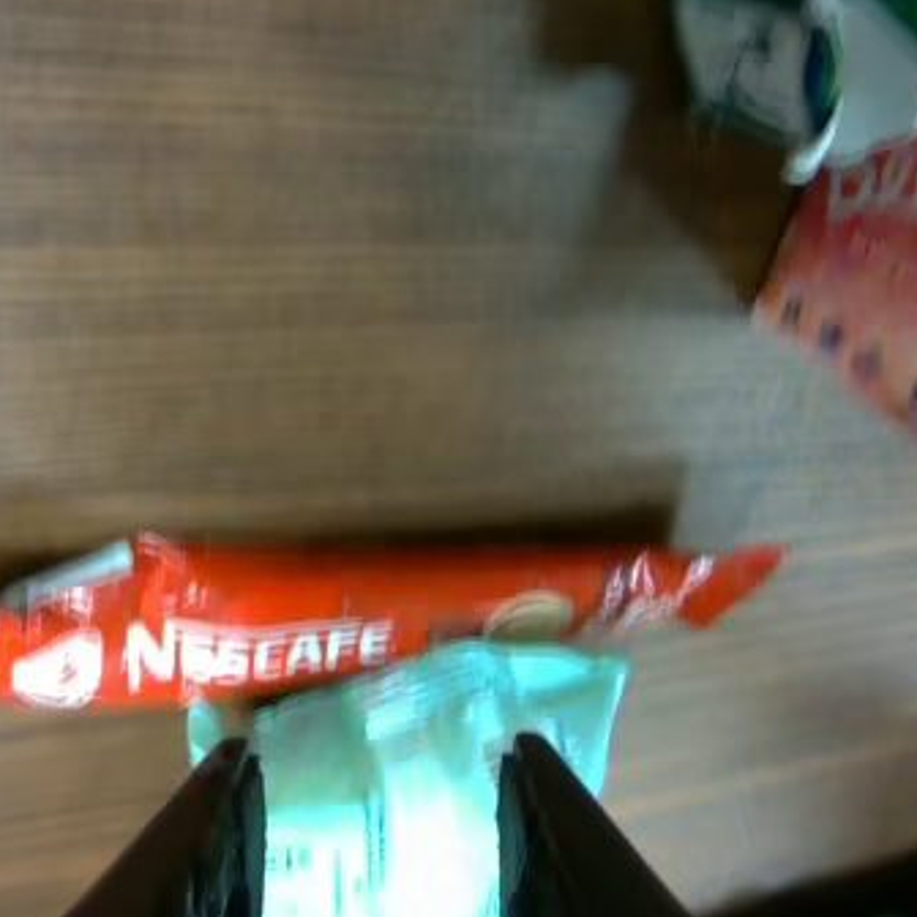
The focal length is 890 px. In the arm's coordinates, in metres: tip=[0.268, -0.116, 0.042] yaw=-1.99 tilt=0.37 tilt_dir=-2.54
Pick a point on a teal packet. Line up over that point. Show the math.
Teal packet: at (435, 721)
Going straight down, the gripper lands at: (266, 471)
Gap right in the image ≈ 0.023 m
Gap up in the image ≈ -0.047 m
Image right, in the arm's axes = (cos(yaw), sin(yaw)) = (cos(-1.99), sin(-1.99)) = (-0.407, -0.913)
Image up, in the arm's axes = (-sin(yaw), cos(yaw)) = (0.913, -0.407)
Move = gap right * image right + gap up * image up = 0.023 * (-0.407, -0.913) + (-0.047) * (0.913, -0.407) = (-0.052, -0.002) m
Goal = tip + move = (0.268, -0.116) + (-0.052, -0.002) = (0.216, -0.118) m
Length of the move = sqrt((-0.052)^2 + (-0.002)^2) = 0.052 m
Lined up to begin with (within 0.02 m)? 0.052 >= 0.02, so no
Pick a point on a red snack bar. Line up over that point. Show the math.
Red snack bar: at (170, 620)
Going straight down, the gripper lands at: (266, 471)
Gap right in the image ≈ -0.019 m
Gap up in the image ≈ -0.018 m
Image right, in the arm's axes = (cos(yaw), sin(yaw)) = (cos(-1.99), sin(-1.99)) = (-0.407, -0.913)
Image up, in the arm's axes = (-sin(yaw), cos(yaw)) = (0.913, -0.407)
Move = gap right * image right + gap up * image up = -0.019 * (-0.407, -0.913) + (-0.018) * (0.913, -0.407) = (-0.009, 0.025) m
Goal = tip + move = (0.268, -0.116) + (-0.009, 0.025) = (0.259, -0.091) m
Length of the move = sqrt((-0.009)^2 + 0.025^2) = 0.027 m
Lined up to begin with (within 0.02 m)? 0.027 >= 0.02, so no
